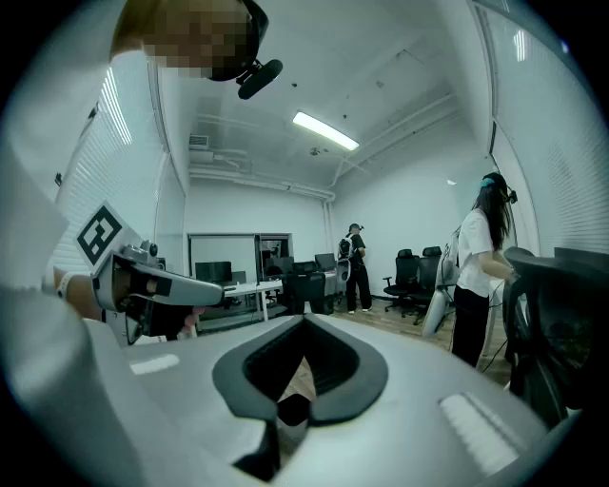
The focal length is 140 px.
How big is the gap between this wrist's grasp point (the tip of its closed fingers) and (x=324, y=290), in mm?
1711

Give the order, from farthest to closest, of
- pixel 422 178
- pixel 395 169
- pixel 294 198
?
pixel 294 198
pixel 395 169
pixel 422 178

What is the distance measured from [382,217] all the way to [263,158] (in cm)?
304.4

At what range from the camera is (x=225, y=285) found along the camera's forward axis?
2422 millimetres

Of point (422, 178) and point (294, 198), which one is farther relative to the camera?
point (294, 198)

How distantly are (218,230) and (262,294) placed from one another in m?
1.524

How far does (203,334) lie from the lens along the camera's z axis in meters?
1.986

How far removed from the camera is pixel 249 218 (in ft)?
9.761

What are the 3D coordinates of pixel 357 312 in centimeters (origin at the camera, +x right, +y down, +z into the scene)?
(108.3, 134.0, 262.9)

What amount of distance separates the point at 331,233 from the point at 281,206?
164.2cm

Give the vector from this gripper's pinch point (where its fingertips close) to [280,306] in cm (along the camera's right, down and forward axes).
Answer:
(-54.0, 142.0, 317.7)

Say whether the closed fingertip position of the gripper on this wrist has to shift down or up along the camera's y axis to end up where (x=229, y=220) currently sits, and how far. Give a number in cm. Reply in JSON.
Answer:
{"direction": "up", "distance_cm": 57.1}

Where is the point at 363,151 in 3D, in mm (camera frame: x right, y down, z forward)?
(1437, -2217, 2903)

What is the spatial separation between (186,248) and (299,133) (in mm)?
3096

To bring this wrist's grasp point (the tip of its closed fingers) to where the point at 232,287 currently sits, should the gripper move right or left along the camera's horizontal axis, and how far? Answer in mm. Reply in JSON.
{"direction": "left", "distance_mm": 1237}

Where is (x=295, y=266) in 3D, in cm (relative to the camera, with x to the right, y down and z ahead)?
(-9.3, 26.2, 174.5)

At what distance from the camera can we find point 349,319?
2.389 m

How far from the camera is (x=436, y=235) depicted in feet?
6.705

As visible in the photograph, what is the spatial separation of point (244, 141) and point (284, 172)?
4.184 feet

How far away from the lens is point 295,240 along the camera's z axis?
3.499 m

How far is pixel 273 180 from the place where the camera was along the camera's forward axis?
2.945 metres

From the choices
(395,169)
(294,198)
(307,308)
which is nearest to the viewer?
(307,308)

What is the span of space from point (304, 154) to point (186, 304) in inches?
142.75

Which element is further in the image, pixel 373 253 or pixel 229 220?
pixel 373 253

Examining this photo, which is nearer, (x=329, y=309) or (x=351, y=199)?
(x=329, y=309)

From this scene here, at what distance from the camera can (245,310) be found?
3108 mm

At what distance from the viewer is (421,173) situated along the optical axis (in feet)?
7.091
